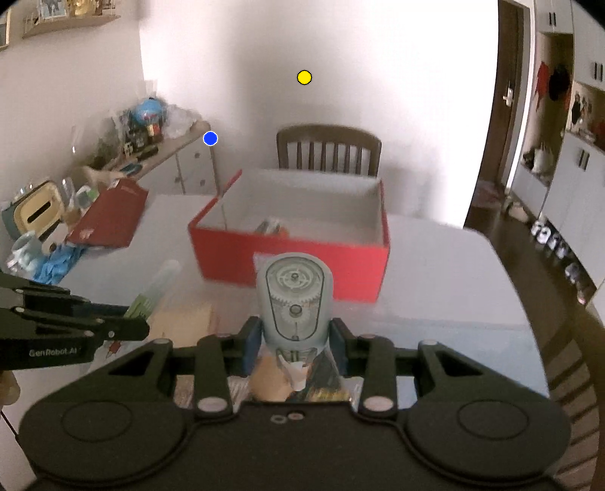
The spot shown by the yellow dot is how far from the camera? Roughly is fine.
Roughly 40 in
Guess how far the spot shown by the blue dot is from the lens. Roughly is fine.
Roughly 48 in
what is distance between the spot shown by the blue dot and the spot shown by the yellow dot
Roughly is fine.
Roughly 21 in
